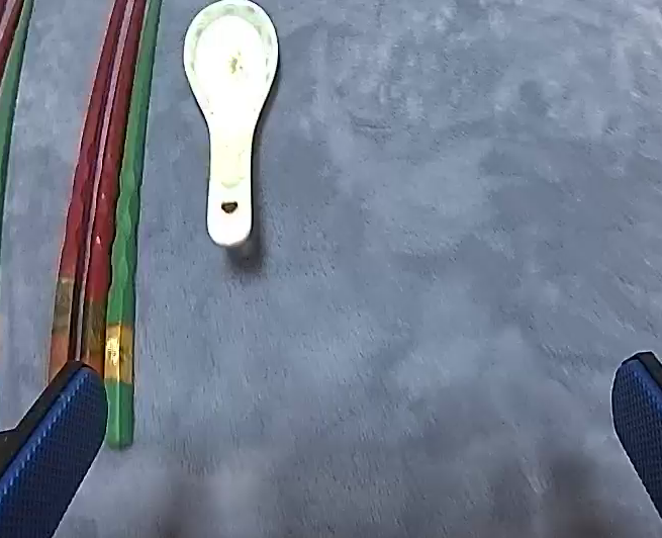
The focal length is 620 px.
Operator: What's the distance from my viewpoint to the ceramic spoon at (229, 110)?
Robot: ~22.3 cm
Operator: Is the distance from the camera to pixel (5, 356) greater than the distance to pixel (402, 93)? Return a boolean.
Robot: False
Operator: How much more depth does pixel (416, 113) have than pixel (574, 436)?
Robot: ~5.7 cm
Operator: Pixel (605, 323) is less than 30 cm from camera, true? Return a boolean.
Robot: True
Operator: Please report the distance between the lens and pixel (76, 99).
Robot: ~24.4 cm
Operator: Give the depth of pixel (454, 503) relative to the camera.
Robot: ~16.5 cm
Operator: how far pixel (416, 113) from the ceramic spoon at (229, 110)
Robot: ~7.0 cm
